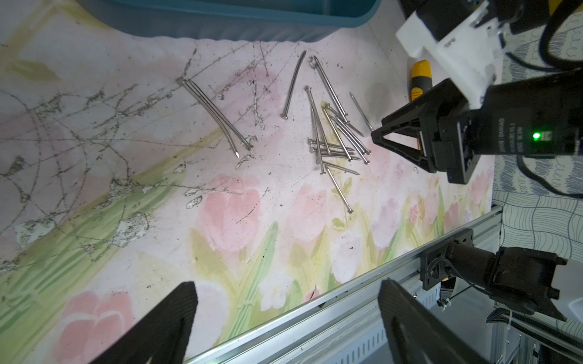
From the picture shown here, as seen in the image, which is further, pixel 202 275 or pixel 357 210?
pixel 357 210

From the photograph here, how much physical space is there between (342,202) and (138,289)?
0.228 metres

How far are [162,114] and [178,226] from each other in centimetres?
8.9

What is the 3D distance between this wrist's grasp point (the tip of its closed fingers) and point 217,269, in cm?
12.7

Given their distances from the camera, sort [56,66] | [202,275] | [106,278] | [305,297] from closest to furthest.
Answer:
1. [56,66]
2. [106,278]
3. [202,275]
4. [305,297]

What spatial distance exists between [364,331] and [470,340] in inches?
17.93

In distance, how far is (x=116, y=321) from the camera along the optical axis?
0.162m

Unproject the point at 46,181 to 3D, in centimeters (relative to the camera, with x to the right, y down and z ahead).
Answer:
(-16.1, 0.3, 13.6)

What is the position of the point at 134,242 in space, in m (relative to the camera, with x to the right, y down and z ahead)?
(-0.122, 0.049, 0.163)

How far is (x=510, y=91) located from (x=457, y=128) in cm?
4.5

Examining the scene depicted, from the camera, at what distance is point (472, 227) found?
482 mm

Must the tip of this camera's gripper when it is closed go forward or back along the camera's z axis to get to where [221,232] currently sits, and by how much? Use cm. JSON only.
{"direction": "forward", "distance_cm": 10.1}

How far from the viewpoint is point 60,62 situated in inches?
5.28

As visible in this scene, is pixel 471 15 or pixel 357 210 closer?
pixel 471 15

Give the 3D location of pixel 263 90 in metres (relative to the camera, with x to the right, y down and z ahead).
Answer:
(-0.024, -0.081, 0.204)

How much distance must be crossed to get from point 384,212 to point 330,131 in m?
0.157

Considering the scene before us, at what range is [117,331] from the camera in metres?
0.162

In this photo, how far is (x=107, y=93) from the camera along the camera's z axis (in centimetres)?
14.7

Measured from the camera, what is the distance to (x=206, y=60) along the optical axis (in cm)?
17.7

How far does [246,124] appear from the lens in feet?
0.652

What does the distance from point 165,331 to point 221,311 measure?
0.149 metres

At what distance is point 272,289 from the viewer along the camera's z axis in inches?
9.06

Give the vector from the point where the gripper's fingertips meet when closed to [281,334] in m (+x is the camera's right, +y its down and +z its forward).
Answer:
(-0.007, 0.124, 0.147)

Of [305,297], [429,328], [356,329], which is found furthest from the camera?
[356,329]

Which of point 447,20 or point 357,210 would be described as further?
point 357,210

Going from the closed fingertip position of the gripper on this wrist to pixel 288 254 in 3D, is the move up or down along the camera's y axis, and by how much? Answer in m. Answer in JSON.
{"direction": "down", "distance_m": 0.034}

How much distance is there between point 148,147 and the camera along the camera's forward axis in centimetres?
16.2
